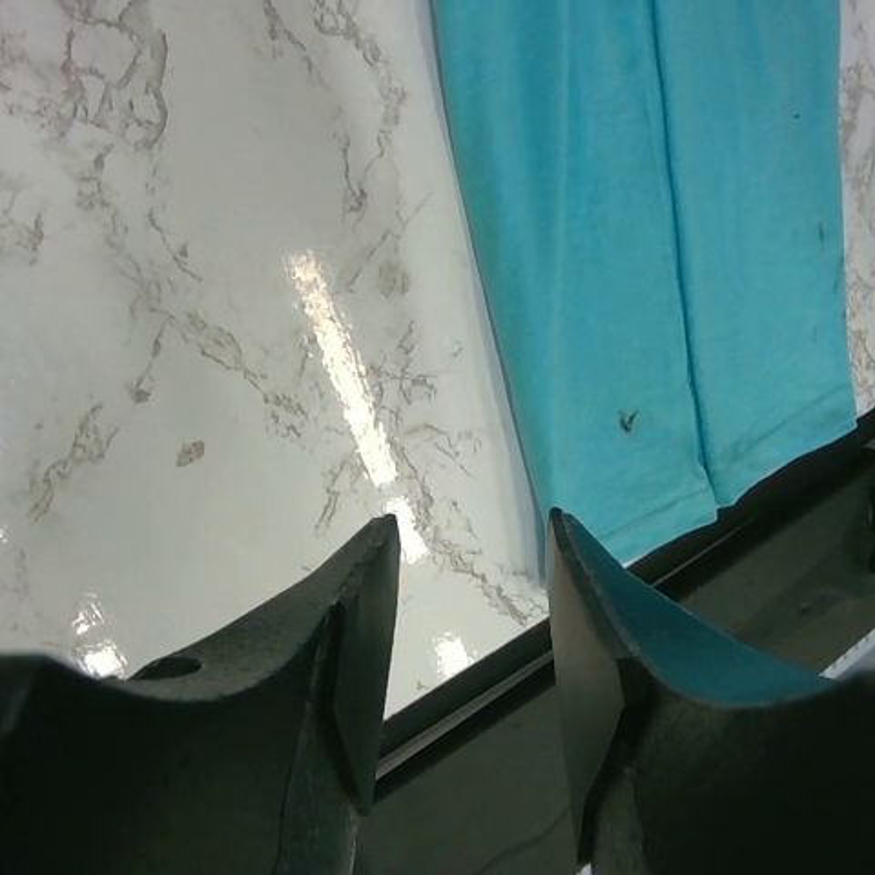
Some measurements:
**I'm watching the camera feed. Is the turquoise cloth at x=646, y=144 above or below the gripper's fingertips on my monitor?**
The turquoise cloth at x=646, y=144 appears above the gripper's fingertips in the picture.

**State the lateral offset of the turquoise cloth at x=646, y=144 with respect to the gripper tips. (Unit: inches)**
For the fingers to line up with the turquoise cloth at x=646, y=144, the hand should shift 2.8 inches to the right.

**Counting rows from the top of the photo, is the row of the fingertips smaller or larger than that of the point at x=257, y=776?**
The row number is smaller for the fingertips.

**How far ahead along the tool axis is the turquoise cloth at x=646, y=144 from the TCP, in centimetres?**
The remaining forward travel before the fingers are even with the turquoise cloth at x=646, y=144 is 20.2 centimetres.

